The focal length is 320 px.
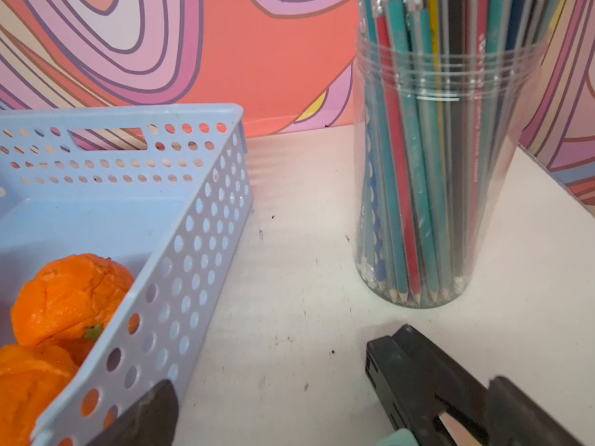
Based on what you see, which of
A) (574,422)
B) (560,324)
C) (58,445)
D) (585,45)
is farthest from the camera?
(585,45)

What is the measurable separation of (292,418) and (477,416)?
9.1cm

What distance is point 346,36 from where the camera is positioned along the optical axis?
364mm

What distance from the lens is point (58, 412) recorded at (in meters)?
0.112

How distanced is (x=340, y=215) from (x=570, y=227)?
18.6 centimetres

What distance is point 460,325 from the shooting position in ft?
0.639

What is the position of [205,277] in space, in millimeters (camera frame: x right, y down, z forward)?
(-55, 31, 207)

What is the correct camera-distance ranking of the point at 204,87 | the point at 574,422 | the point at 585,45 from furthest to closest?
1. the point at 204,87
2. the point at 585,45
3. the point at 574,422

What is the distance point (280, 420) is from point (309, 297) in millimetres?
73

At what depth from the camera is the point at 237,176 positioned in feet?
0.846

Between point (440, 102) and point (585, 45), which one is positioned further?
point (585, 45)

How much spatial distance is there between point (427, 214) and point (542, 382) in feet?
0.365

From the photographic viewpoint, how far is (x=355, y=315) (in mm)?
209

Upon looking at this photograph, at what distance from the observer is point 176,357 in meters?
0.175

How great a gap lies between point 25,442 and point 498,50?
22.5 centimetres

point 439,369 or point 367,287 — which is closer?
point 439,369

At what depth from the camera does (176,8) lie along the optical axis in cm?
35.3

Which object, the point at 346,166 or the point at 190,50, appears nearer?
the point at 346,166

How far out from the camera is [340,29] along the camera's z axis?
0.360 metres

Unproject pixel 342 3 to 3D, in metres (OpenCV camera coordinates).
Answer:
(0.052, -0.228, 0.344)

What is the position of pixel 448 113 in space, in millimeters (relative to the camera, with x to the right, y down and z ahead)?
(61, -41, 121)

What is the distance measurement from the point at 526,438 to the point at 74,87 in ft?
1.620

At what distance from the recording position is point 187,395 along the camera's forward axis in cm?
19.0
